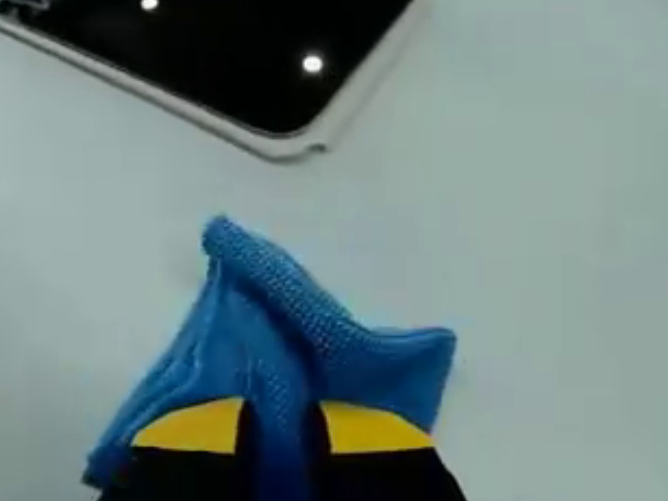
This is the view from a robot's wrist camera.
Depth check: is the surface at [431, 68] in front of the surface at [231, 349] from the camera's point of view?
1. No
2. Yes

1. No

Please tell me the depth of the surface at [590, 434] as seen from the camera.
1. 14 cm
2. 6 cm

1. 14 cm

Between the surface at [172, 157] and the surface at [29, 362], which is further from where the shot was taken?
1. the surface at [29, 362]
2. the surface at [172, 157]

2. the surface at [172, 157]

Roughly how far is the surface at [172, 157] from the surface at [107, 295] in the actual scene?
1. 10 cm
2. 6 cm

2. 6 cm

